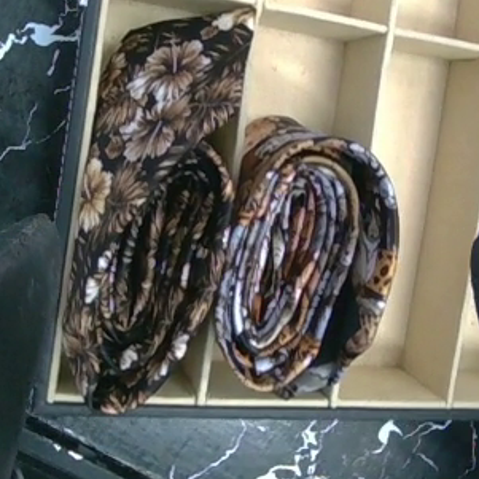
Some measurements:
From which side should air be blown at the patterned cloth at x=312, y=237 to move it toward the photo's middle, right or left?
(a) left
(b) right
b
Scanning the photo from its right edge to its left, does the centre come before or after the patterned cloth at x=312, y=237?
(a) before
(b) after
b
